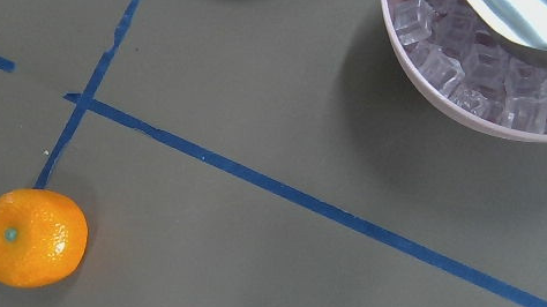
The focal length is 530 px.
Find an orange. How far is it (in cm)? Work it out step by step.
Pixel: (32, 231)
Opposite edges: (31, 189), (31, 286)
Size in the image = 286 - 189 = 97 px
Actual size ≈ 6.9 cm
Distance from the camera = focal length * actual size / size in the image = 530 * 6.9 / 97 = 37.7 cm
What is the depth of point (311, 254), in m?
0.40
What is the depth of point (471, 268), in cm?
38.9
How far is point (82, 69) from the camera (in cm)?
44.7
